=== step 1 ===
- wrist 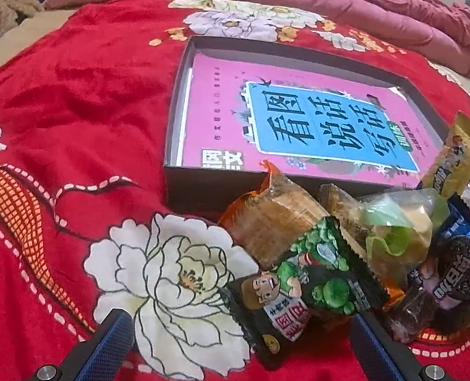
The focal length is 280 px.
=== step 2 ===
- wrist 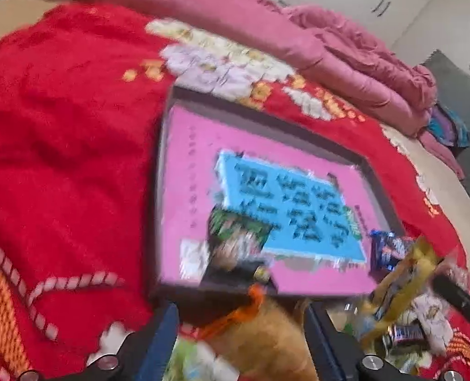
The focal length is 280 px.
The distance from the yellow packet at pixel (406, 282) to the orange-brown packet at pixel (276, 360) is 0.120 meters.
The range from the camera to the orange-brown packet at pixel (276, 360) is 0.142 meters.
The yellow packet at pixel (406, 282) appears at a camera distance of 0.182 meters.
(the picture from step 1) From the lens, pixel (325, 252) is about 0.122 meters away.
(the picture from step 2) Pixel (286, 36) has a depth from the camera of 0.652 meters.
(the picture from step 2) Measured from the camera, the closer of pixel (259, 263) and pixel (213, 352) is pixel (213, 352).
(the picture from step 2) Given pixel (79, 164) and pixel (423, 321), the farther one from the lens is pixel (423, 321).
